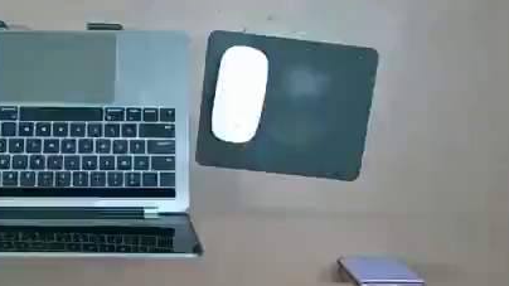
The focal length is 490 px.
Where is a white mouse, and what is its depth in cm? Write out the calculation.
Pixel: (238, 98)
Edge pixels: (232, 141), (247, 47)
Size in pixels = sqrt((247 - 232)^2 + (141 - 47)^2) = 95 px
True size ≈ 11.1 cm
Distance from the camera = focal length * true size / size in pixels = 490 * 11.1 / 95 = 57.3 cm
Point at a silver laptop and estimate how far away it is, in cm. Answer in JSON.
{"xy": [54, 135], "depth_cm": 53.7}
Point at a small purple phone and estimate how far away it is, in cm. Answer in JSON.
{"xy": [383, 274], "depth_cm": 57.1}
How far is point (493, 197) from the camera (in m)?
0.623
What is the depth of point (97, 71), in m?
0.549
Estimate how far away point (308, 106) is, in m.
0.599
